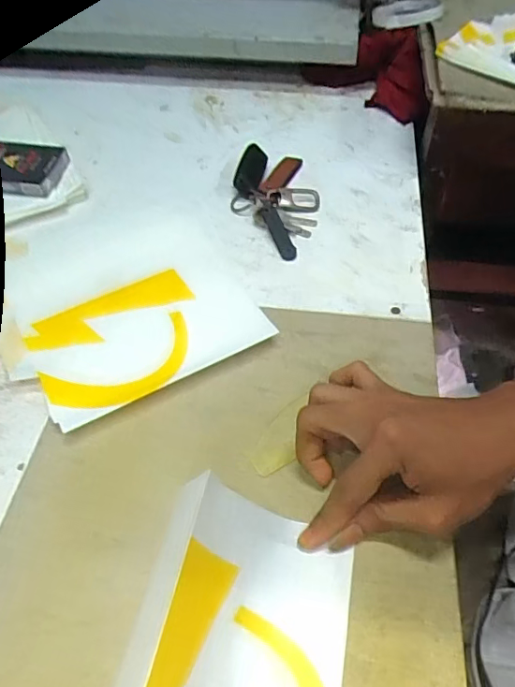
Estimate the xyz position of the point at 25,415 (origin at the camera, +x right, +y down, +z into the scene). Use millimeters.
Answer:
(-171, 53, 389)

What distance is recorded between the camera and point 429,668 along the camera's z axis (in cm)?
28.3

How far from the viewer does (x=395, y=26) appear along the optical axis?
2.056 ft

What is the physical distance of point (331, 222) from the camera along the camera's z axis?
52.6 cm

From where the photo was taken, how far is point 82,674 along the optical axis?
0.283 meters

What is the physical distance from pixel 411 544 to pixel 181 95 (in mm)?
593

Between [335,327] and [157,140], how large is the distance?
338 millimetres

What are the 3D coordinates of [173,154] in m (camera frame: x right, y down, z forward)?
(-0.095, -0.213, 0.597)

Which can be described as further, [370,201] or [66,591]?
[370,201]

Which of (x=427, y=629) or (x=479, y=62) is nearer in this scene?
(x=427, y=629)

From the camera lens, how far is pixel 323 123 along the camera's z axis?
0.644m

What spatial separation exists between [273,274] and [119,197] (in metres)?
0.196

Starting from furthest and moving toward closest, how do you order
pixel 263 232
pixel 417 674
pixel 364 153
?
pixel 364 153 → pixel 263 232 → pixel 417 674

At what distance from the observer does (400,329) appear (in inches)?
17.21

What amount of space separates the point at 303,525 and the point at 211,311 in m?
0.187

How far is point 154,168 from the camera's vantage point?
0.577 m

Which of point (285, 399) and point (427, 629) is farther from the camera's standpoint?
point (285, 399)

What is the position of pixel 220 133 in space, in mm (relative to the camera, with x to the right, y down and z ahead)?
(-44, -250, 630)

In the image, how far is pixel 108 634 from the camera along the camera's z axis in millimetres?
296

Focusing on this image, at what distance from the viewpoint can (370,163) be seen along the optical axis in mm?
586

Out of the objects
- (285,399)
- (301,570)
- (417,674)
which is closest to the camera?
(417,674)

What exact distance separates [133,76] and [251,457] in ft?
1.920

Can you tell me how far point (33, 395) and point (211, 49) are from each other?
1.637 ft
